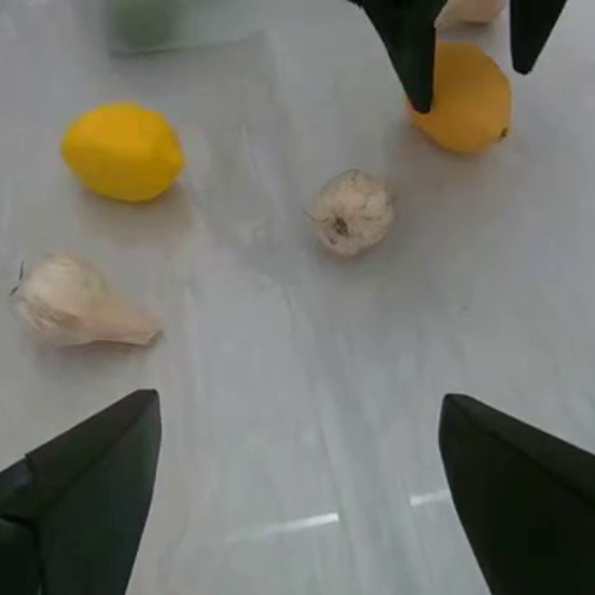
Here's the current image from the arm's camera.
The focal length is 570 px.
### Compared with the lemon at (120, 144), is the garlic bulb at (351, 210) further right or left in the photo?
right

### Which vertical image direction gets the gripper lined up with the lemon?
up

